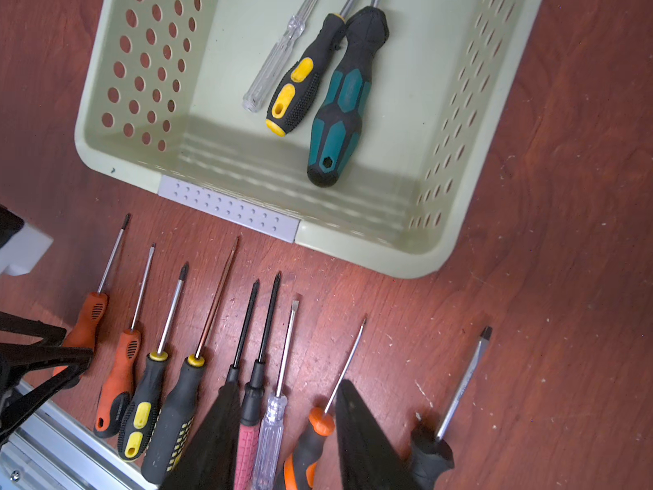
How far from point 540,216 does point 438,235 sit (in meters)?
0.11

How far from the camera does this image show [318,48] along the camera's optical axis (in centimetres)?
19.3

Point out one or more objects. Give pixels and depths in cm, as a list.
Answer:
- bin (378, 250): 12.4 cm

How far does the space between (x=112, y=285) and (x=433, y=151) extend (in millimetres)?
284

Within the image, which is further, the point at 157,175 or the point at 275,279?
the point at 275,279

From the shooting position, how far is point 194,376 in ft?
0.68

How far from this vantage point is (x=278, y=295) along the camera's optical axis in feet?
0.71

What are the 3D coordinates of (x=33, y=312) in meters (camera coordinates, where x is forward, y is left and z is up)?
(0.242, 0.292, -0.063)

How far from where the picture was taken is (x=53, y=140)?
0.24 metres

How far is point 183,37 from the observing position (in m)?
0.20

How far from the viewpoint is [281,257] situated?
215 mm

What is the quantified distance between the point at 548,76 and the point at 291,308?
0.730 ft

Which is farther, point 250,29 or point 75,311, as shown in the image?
point 75,311

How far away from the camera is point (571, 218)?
19.5 cm

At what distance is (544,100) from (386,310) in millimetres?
163

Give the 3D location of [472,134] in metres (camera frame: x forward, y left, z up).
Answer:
(0.127, -0.062, 0.044)

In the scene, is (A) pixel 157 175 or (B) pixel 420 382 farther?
(B) pixel 420 382

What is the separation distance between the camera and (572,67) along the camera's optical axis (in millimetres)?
194
